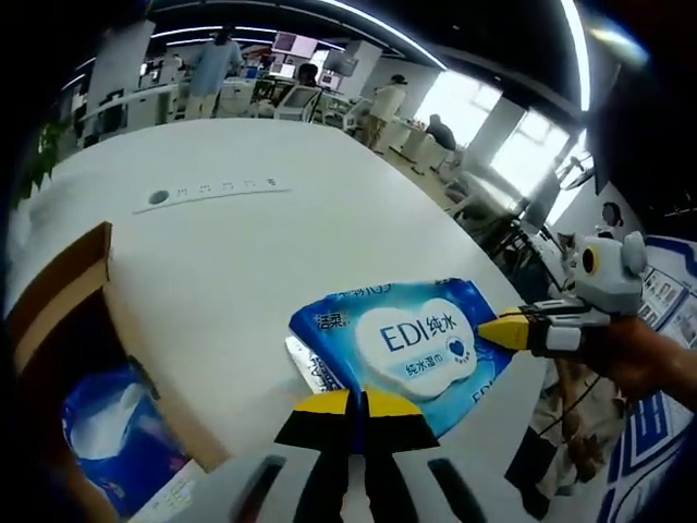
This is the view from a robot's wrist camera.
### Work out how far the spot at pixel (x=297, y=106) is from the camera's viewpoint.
1.7 meters.

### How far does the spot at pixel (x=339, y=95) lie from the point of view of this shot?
2.4 meters.

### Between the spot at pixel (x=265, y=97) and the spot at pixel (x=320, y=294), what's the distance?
2.8 meters.

